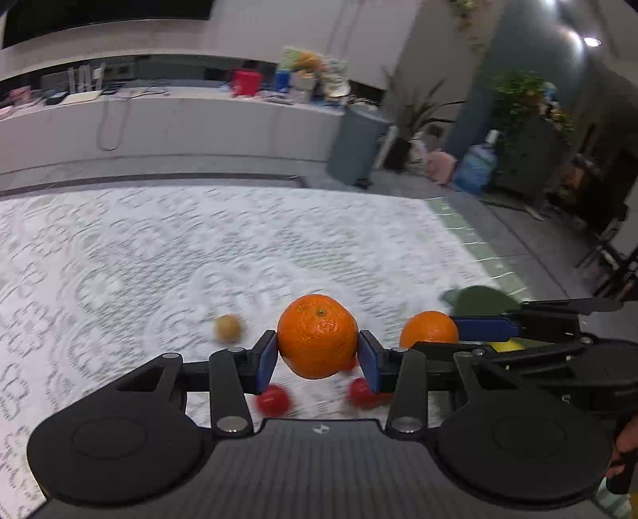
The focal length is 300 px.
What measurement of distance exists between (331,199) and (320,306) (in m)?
0.41

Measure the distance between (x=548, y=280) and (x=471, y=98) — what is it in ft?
5.06

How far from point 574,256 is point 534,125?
1463mm

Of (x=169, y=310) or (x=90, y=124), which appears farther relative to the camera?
(x=90, y=124)

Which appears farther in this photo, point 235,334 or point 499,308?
point 499,308

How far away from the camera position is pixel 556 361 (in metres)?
0.10

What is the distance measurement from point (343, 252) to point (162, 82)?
152.9cm

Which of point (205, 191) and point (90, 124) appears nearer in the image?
point (205, 191)

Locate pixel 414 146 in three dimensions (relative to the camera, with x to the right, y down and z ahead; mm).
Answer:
(658, -842, 1901)

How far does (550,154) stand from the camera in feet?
7.75

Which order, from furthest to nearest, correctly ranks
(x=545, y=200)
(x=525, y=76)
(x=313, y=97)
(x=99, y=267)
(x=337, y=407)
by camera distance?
(x=545, y=200)
(x=525, y=76)
(x=313, y=97)
(x=99, y=267)
(x=337, y=407)

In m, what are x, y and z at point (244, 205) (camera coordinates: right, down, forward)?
(-0.117, -0.094, 0.442)

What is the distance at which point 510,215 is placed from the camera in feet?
7.43

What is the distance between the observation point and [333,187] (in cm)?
150.3

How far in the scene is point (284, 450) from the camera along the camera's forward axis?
0.05m

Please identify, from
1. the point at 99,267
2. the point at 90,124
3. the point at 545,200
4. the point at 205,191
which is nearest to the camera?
the point at 99,267

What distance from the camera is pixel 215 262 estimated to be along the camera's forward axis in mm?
343

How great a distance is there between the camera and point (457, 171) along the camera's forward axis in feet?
7.36

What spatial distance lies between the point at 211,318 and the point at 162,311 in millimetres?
53

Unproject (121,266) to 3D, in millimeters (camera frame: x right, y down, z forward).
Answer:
(-232, 0, 291)

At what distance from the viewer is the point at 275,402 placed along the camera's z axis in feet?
0.74

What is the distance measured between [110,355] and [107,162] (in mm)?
1359

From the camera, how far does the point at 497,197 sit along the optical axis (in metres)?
2.51
